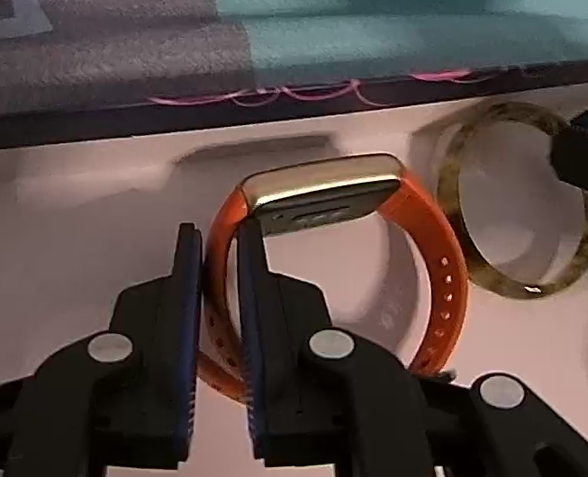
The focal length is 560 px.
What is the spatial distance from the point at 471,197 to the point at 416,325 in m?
0.045

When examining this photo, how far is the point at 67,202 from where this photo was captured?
0.429ft

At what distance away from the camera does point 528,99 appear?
172 mm

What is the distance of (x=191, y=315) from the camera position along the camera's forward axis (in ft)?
0.309

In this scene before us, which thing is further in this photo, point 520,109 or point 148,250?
point 520,109

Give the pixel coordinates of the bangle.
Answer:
(512, 283)

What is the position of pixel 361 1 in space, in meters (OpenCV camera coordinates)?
(0.029, -0.093, 0.206)

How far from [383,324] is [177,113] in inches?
3.04

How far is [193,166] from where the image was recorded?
5.60 inches

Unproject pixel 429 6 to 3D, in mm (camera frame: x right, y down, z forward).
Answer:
(61, -95, 217)

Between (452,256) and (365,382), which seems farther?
(452,256)

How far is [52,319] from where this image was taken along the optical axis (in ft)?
0.405

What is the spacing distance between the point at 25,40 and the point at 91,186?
54 millimetres

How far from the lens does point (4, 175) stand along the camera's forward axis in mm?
123

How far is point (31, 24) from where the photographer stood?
0.544ft

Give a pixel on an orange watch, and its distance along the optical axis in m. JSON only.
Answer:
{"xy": [436, 261], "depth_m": 0.143}

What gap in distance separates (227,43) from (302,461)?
12.0 cm

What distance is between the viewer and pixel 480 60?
17.9 cm

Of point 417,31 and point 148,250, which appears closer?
point 148,250
